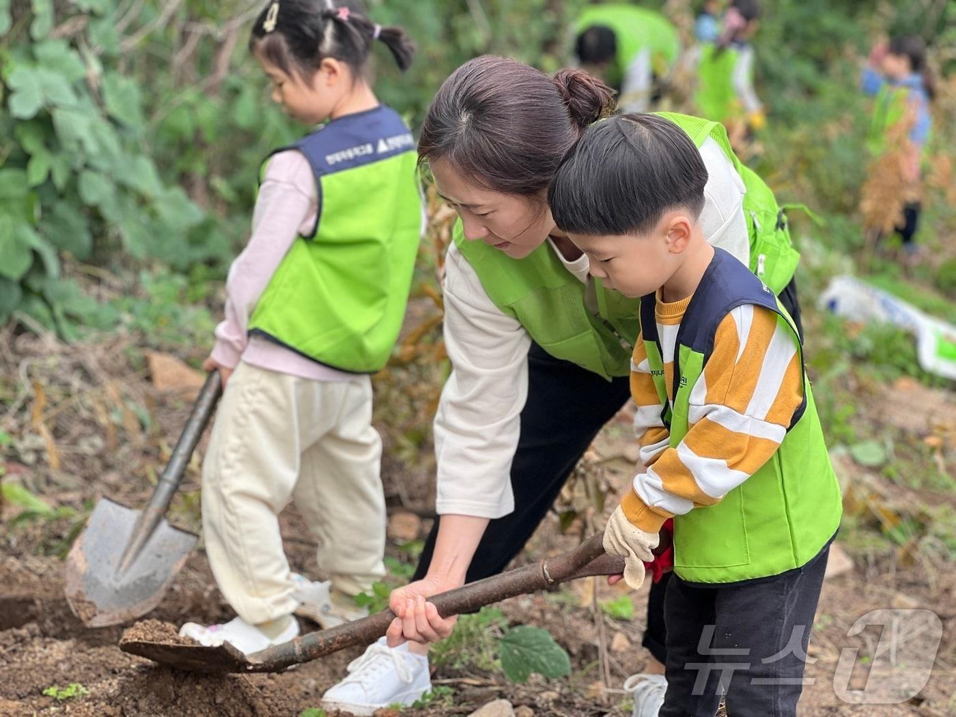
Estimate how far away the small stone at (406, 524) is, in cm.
330.9
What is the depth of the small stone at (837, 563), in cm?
334.0
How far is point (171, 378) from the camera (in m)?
3.863
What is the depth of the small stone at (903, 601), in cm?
314.6
